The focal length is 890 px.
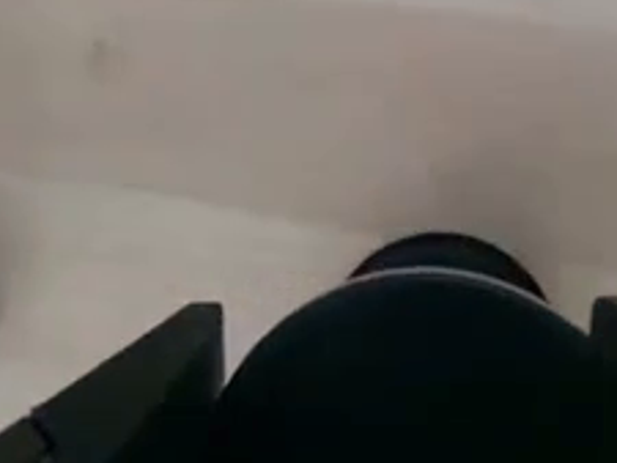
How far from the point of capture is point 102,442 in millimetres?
70

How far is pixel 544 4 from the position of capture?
0.180m

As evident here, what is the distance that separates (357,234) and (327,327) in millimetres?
108

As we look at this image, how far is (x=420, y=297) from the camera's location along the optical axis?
0.087 metres

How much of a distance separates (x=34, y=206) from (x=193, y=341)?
13.5 centimetres

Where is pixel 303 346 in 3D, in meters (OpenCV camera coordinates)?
(0.000, 0.011, 0.088)

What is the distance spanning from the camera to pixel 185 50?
20.0 cm

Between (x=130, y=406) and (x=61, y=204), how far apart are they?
144 mm

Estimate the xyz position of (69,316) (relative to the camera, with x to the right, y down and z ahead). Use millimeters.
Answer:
(-57, 20, 215)

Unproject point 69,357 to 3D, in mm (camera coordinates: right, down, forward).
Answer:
(-57, 30, 216)

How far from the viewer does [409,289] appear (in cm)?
8.7

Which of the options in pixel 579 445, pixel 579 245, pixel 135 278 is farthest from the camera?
pixel 135 278

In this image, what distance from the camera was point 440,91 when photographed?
187 mm

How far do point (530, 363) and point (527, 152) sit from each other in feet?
0.347

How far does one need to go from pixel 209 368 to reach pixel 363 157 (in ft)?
0.349

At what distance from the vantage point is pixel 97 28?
0.205 meters

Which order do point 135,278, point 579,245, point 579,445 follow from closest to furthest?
point 579,445, point 579,245, point 135,278

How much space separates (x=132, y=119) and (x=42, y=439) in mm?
142

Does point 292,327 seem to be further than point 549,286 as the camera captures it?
No

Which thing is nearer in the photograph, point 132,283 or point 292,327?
point 292,327

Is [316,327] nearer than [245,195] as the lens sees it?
Yes

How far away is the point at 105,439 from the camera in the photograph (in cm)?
7.1

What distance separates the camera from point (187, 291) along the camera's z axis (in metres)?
0.207
